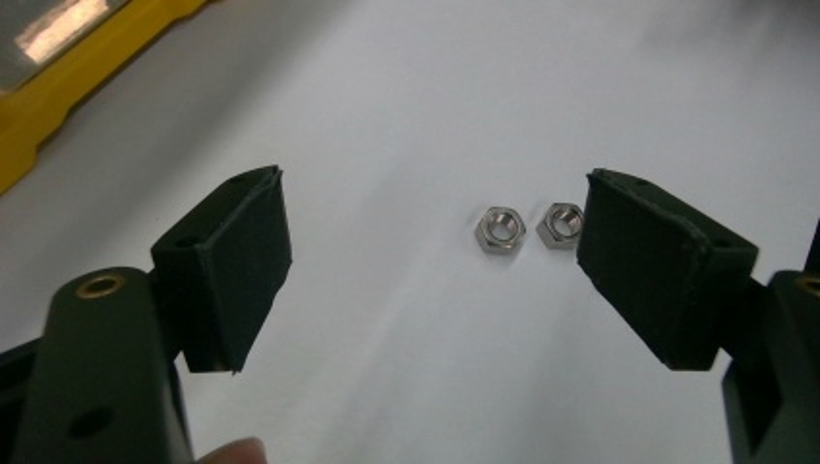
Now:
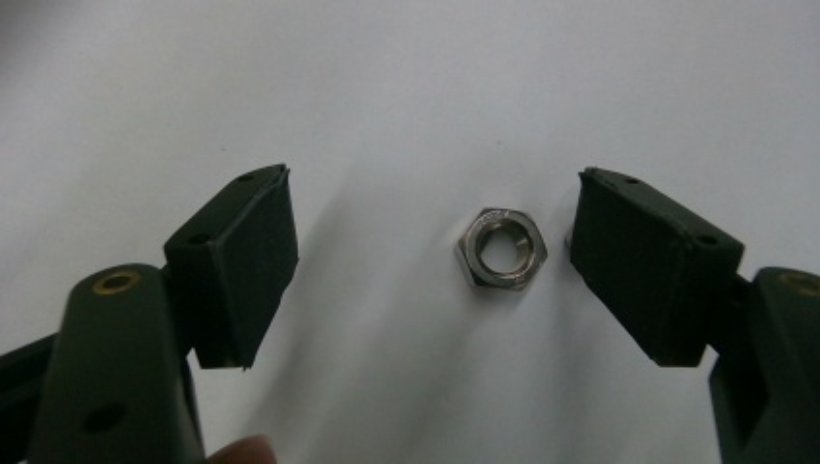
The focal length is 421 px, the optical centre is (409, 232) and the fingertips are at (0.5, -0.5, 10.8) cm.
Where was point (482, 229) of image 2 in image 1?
[490, 221]
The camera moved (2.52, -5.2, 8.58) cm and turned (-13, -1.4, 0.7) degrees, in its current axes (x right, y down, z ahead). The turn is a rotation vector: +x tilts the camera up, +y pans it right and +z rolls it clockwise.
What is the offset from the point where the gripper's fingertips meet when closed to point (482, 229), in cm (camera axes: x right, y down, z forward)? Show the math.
Same point in image 1: (490, 221)
Lens distortion: small
Without the rotation = (490, 221) rotated by (13, 1.4, -0.7) degrees = (503, 122)
Disparity in y = 122 - 229 = -107 px
Pixels from centre = 122 - 232 = -110 px
Depth = (focal length * move down - pixels from centre * move ahead) / disparity = (421 * (-5.2) - (-110) * 8.58) / (-107) = (-2189.2 - (-943.8)) / (-107) = -1245.4 / (-107) = 11.6 cm
Right of the camera = (x - centre x) * depth / focal length = (482 - 409) * 11.6 / 421 = 2.0 cm
Down from the camera = (y - centre y) * depth / focal length = (229 - 232) * 11.6 / 421 = -0.1 cm
Offset = (right, down, depth) - fingertips = (2.0, -0.1, 11.6) - (0.5, -0.5, 10.8) = (1.5, 0.4, 0.8) cm
Between the fingers? maybe
